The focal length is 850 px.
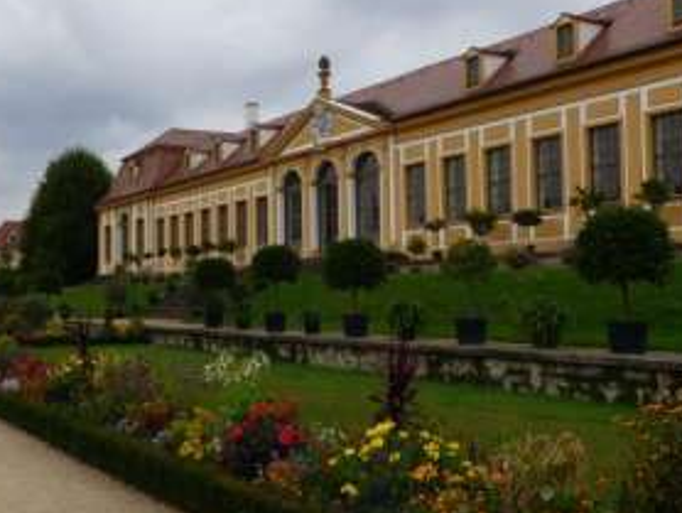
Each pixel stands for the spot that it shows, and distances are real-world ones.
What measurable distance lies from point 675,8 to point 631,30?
195cm

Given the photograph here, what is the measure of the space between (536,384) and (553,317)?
1.60 m

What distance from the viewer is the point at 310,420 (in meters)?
8.18

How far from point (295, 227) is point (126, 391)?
29.7 m

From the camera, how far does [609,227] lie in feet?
43.2

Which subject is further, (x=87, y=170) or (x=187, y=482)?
(x=87, y=170)

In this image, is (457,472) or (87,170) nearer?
(457,472)

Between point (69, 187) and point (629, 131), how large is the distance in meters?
40.0

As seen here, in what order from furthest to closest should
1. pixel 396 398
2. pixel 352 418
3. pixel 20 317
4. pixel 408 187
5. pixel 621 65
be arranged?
pixel 408 187 > pixel 621 65 > pixel 20 317 > pixel 352 418 > pixel 396 398

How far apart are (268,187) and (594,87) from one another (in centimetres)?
1683

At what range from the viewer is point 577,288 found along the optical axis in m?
19.6

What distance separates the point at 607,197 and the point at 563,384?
1441cm

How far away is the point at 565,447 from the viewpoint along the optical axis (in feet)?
17.0

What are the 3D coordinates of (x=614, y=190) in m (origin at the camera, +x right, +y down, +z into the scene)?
(7.43, -1.85, 25.45)

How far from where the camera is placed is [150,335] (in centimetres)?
2171

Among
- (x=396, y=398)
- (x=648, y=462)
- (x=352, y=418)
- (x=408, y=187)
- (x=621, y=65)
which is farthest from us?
(x=408, y=187)

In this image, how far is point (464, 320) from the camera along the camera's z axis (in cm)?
1363

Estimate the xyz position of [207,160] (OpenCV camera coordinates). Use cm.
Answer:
(-721, -513, 4523)

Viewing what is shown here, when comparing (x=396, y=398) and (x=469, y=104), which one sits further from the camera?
(x=469, y=104)

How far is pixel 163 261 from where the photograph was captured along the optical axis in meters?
45.9

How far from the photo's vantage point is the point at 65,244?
5405 centimetres

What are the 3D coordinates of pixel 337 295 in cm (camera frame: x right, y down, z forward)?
(-19, 117, 2595)

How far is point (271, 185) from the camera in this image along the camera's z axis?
38586 millimetres
